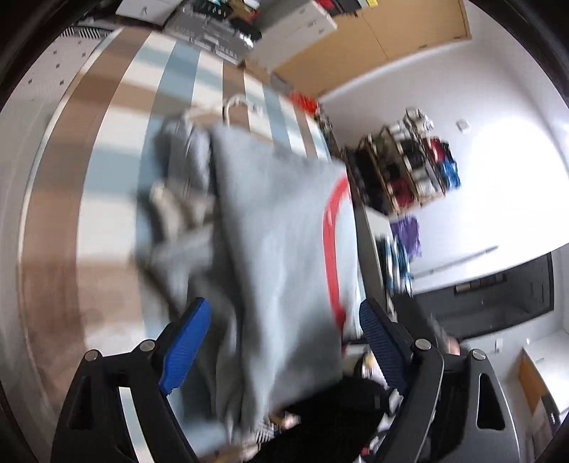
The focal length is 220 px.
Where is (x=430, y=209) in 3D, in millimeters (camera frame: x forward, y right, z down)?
(1247, 1025, -234)

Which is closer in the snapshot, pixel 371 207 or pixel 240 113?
pixel 240 113

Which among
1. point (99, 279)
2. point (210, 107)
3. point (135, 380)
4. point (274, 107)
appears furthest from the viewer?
point (274, 107)

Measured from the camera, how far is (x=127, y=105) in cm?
20.8

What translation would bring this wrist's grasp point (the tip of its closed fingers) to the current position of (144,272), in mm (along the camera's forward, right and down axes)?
(72, -147, -3)

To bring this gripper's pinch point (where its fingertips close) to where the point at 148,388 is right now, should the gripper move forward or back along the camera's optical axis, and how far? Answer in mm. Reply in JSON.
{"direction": "back", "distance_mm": 82}

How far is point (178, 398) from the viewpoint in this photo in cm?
18.2

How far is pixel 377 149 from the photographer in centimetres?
134.7

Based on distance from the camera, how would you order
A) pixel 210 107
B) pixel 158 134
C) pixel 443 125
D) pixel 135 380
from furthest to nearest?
pixel 443 125
pixel 210 107
pixel 158 134
pixel 135 380

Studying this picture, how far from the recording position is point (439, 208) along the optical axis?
1209 mm

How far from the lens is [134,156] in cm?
21.6

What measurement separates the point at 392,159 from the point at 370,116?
51.8cm

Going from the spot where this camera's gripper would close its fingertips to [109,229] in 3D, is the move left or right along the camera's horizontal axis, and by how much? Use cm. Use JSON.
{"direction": "left", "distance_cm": 18.4}

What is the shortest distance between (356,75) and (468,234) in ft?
5.283

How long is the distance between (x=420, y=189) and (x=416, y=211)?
0.206m

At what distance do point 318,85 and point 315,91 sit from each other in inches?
3.44

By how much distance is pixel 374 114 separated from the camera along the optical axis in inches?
58.18

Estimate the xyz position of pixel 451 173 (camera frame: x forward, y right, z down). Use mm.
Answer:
(1043, 1085, -445)

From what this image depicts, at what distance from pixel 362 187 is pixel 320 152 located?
3.288ft

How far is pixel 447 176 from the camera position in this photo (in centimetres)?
104.2

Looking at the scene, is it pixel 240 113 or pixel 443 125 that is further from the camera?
pixel 443 125

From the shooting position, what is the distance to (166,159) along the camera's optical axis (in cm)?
24.6

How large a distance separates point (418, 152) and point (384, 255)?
0.991m

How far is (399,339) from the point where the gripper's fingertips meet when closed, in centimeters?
7.4

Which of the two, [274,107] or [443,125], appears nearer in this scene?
[274,107]

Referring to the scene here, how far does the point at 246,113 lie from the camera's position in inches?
15.24

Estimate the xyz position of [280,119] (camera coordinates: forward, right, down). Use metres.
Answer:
(0.482, -0.003, -0.306)
